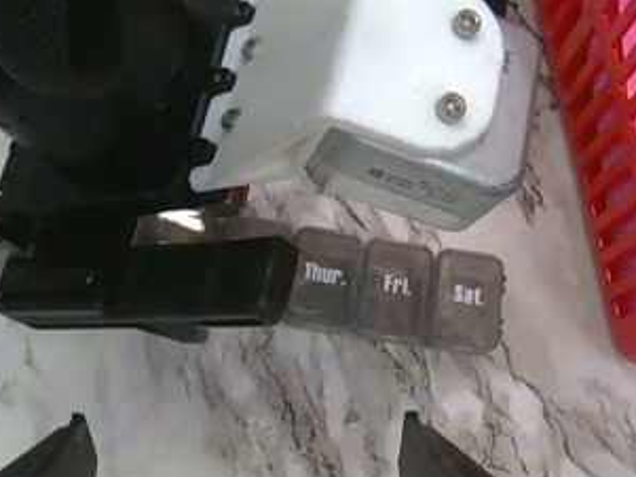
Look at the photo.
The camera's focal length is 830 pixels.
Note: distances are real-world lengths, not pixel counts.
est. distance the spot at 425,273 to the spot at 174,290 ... 5.5 inches
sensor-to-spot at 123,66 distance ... 7.6 inches
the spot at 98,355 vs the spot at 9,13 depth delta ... 7.3 inches
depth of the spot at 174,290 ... 8.4 inches
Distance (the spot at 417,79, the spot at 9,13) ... 2.9 inches
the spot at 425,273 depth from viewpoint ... 12.9 inches
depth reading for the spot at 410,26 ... 6.6 inches
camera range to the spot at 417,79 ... 6.5 inches
